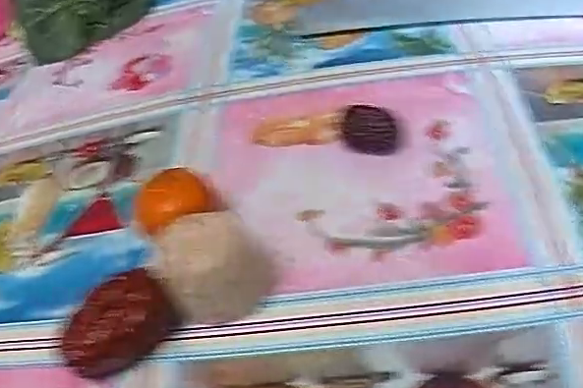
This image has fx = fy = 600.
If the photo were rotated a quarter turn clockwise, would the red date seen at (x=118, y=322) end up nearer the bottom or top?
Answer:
top
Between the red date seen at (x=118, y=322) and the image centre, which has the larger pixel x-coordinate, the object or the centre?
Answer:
the centre
